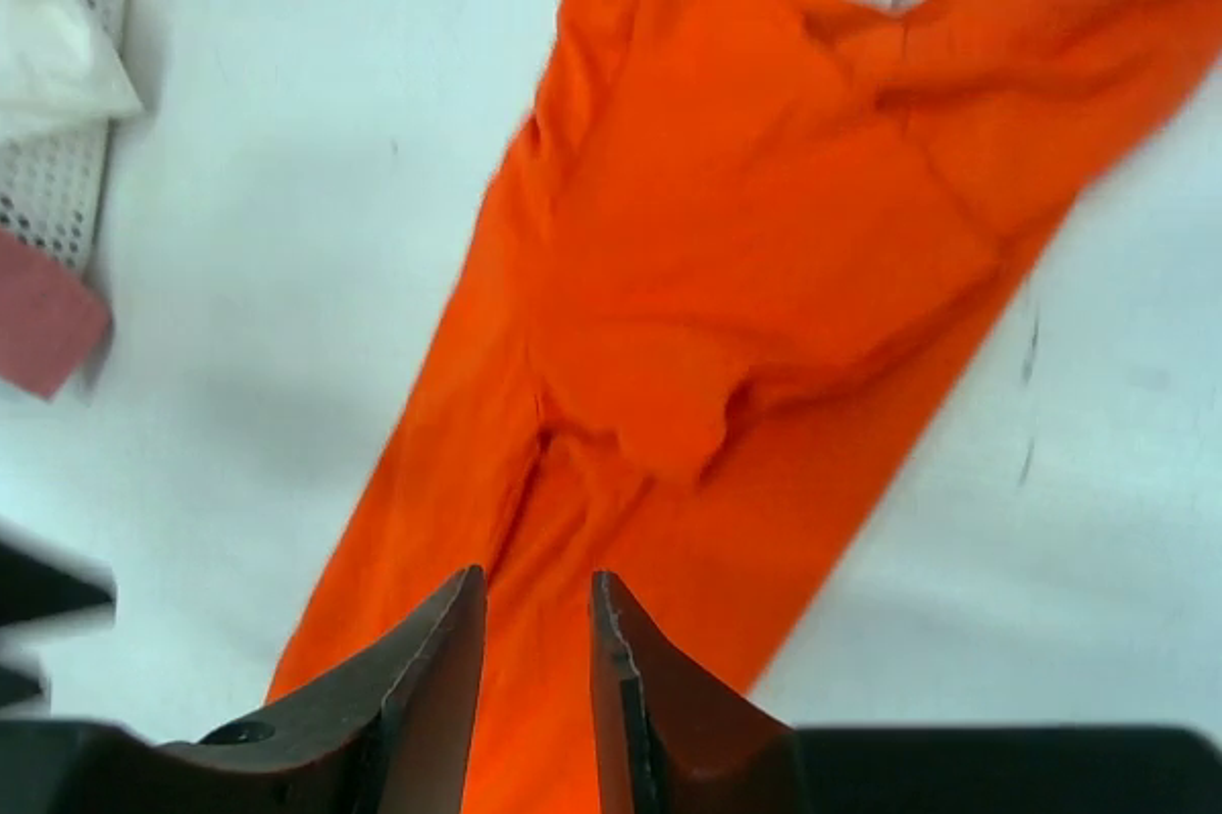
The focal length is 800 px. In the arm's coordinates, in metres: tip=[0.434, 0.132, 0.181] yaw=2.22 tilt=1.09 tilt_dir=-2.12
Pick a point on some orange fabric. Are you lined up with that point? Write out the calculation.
Orange fabric: pixel (766, 215)
Going straight down, the gripper lands at: (809, 583)
Offset right in the picture ≈ -0.009 m
Offset up in the picture ≈ 0.132 m
Picture right, in the arm's axes = (cos(yaw), sin(yaw)) = (cos(2.22), sin(2.22)) = (-0.605, 0.797)
Picture up, in the arm's axes = (-sin(yaw), cos(yaw)) = (-0.797, -0.605)
Move = offset right · picture right + offset up · picture up = -0.009 · (-0.605, 0.797) + 0.132 · (-0.797, -0.605) = (-0.100, -0.087) m
New position = tip + move = (0.434, 0.132) + (-0.100, -0.087) = (0.334, 0.045) m
Distance to move = √((-0.100)² + (-0.087)²) = 0.133 m
Lined up (within 0.02 m)? 0.133 ≥ 0.02, so no
